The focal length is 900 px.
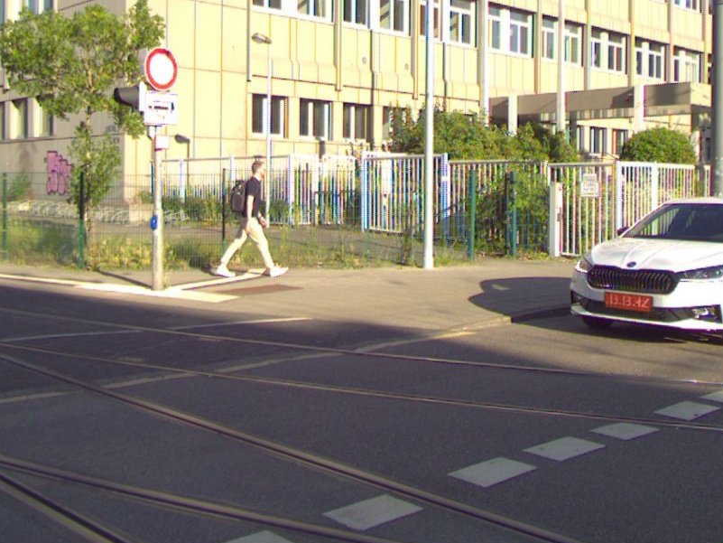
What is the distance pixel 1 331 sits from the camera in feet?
29.1

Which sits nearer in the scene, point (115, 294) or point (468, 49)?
point (115, 294)

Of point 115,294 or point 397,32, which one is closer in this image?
point 115,294

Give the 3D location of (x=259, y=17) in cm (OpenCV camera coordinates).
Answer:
(-379, -905, 3246)

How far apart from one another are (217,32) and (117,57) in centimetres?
1490

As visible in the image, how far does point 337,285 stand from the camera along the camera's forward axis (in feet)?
41.7

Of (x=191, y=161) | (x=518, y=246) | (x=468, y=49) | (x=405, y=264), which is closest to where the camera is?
(x=405, y=264)

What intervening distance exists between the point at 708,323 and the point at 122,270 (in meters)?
9.55

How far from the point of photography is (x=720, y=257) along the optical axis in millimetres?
8911

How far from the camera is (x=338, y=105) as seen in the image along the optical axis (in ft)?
116

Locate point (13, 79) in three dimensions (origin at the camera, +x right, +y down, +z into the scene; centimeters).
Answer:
(-667, -352, 1641)

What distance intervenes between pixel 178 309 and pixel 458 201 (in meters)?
12.7

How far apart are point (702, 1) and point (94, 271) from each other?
5329cm

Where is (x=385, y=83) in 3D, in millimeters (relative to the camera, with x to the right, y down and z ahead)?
(999, -7590, 37392)

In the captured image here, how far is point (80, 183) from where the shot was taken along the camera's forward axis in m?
15.5

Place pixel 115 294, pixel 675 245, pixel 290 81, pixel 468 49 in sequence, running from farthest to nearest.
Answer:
pixel 468 49
pixel 290 81
pixel 115 294
pixel 675 245

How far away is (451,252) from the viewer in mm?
16728

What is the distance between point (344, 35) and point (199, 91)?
7603 millimetres

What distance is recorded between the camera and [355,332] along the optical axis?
917 centimetres

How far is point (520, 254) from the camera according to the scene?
60.1 feet

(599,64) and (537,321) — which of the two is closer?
(537,321)

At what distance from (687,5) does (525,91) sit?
861 inches

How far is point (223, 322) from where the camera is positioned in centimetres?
975
